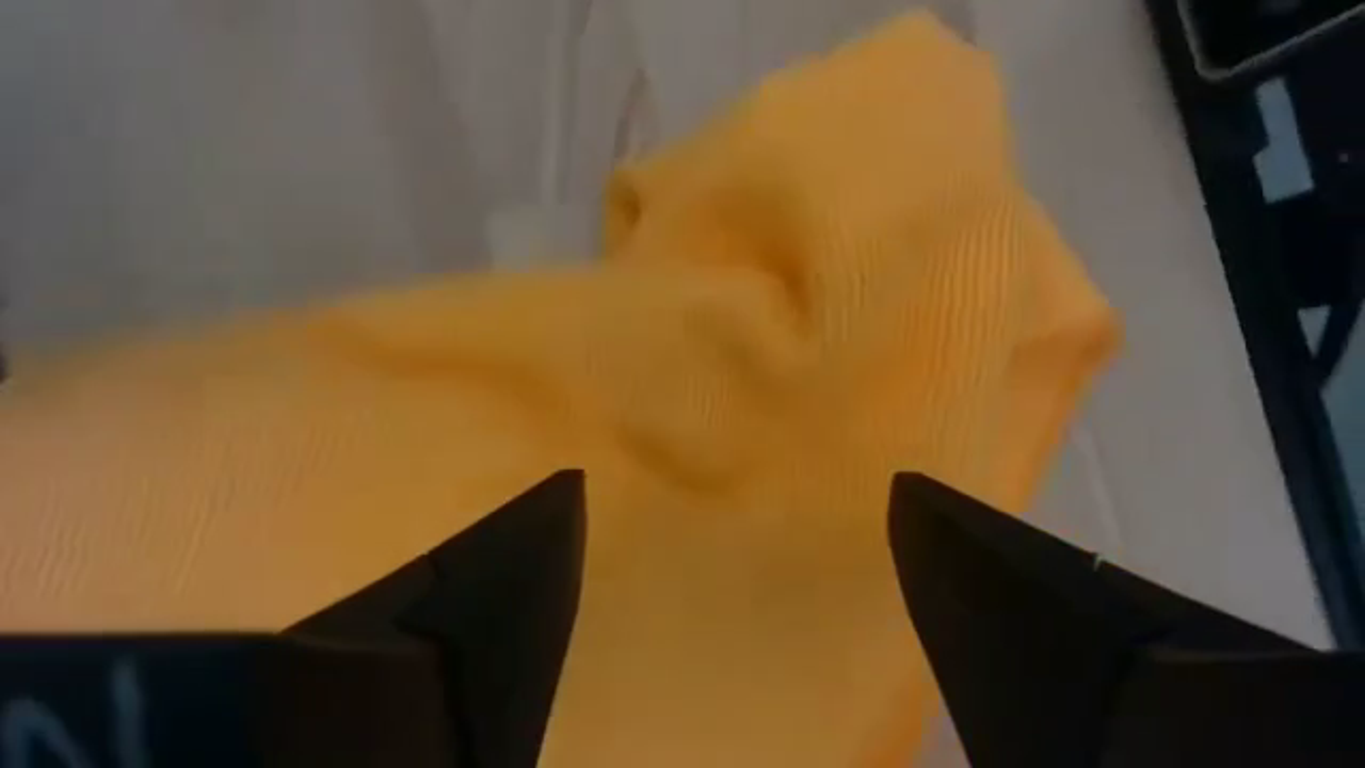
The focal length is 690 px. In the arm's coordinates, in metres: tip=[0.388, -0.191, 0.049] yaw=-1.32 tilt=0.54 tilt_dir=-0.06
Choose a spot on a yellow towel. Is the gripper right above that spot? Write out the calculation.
Yellow towel: pixel (832, 327)
Going straight down, the gripper lands at: (709, 510)
Gap right in the picture ~ 0.022 m
Gap up in the picture ~ 0.036 m
Picture right, in the arm's axes = (cos(yaw), sin(yaw)) = (cos(-1.32), sin(-1.32)) = (0.248, -0.969)
Picture up, in the arm's axes = (-sin(yaw), cos(yaw)) = (0.969, 0.248)
Move = gap right * picture right + gap up * picture up = 0.022 * (0.248, -0.969) + 0.036 * (0.969, 0.248) = (0.040, -0.012) m
New position = tip + move = (0.388, -0.191) + (0.040, -0.012) = (0.428, -0.203) m
Length of the move = sqrt(0.040**2 + (-0.012)**2) = 0.042 m
Lined up (within 0.02 m)? 0.042 >= 0.02, so no
